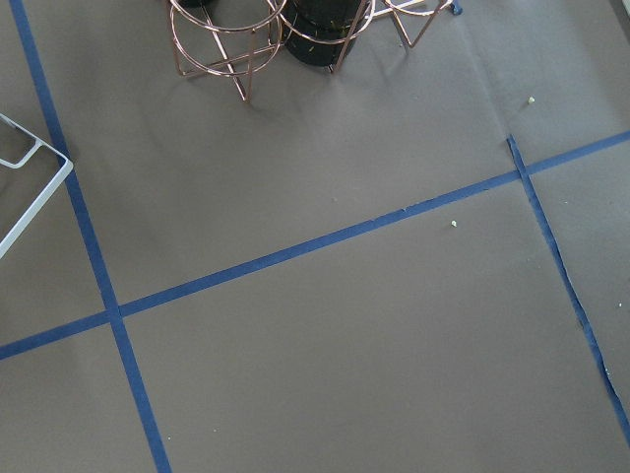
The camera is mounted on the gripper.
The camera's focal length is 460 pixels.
- Estimate the distance from the camera to point (x=222, y=178). [inches] Roughly is fine. Leave out the unit.
= 16
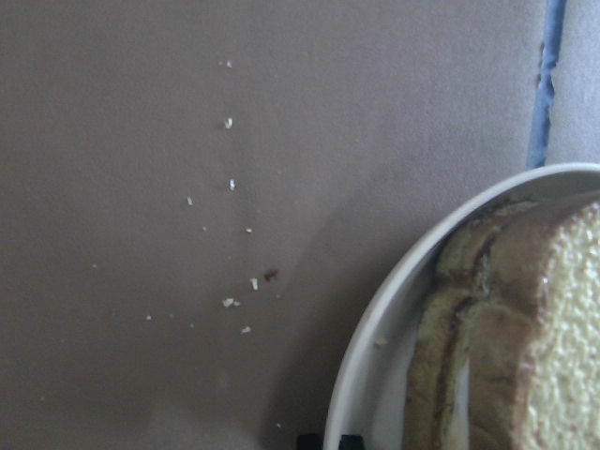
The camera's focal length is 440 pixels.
- Estimate the distance from the camera to point (x=455, y=121). [inches] Roughly is fine. Leave out the unit.
= 7
